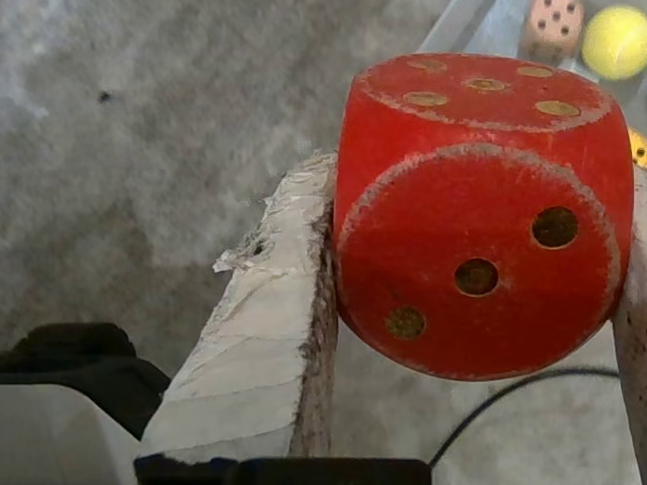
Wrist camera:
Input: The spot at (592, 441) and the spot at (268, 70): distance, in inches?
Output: 18.6 in
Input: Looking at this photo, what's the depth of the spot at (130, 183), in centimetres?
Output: 62.5 cm
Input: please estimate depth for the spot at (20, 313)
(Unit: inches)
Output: 25.5 in
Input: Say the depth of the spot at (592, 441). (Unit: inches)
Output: 21.2 in
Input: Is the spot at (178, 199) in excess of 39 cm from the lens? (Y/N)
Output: Y
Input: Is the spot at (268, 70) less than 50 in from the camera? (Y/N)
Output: Y
